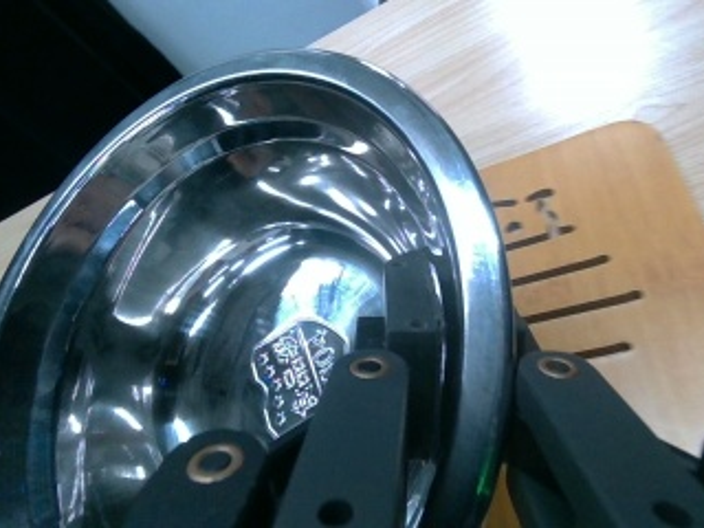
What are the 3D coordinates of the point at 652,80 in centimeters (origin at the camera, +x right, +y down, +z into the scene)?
(11.7, -7.2, 17.6)

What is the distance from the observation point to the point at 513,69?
0.224 metres

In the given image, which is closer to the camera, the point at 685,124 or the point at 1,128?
the point at 685,124

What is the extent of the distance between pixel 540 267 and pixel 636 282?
3.0 centimetres

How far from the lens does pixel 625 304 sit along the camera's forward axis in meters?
0.134

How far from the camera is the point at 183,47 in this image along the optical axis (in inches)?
60.76

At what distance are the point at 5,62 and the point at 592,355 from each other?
1356 mm

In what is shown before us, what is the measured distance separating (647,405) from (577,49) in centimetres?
16.4

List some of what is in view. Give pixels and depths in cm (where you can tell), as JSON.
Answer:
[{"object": "steel bowl", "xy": [223, 331]}, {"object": "slotted wooden board", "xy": [632, 287], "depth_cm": 13.5}]

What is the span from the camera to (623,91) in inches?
7.09

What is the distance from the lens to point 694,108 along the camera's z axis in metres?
0.159

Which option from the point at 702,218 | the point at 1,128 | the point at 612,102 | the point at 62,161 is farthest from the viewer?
the point at 62,161

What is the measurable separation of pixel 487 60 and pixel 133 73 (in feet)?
4.361

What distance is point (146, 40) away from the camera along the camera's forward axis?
4.938ft

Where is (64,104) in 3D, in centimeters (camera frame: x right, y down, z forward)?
(-68.4, -38.3, 120.2)

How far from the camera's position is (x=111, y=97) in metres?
1.252

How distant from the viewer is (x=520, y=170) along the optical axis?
18.3cm

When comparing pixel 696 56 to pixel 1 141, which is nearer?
pixel 696 56
